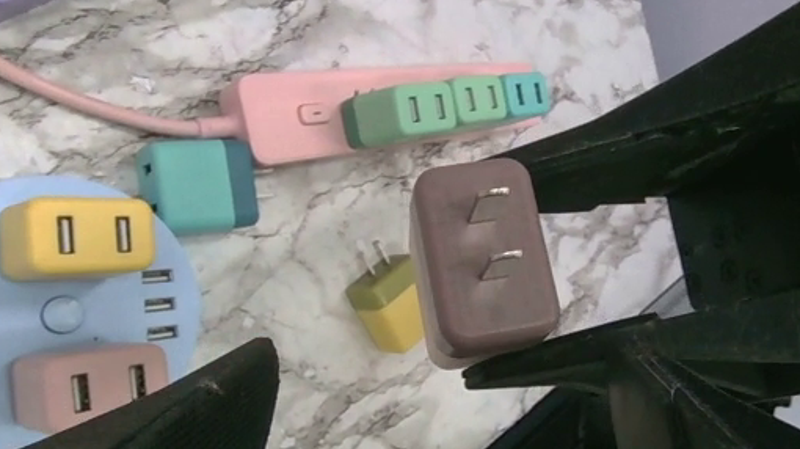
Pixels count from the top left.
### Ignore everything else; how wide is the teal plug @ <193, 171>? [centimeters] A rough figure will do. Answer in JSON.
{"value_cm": 5}

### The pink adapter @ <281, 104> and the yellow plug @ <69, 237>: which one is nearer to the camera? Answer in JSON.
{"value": "yellow plug"}

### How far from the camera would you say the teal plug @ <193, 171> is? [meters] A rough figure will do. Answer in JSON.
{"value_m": 0.30}

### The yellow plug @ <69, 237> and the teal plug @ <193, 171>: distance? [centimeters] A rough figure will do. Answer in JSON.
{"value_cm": 9}

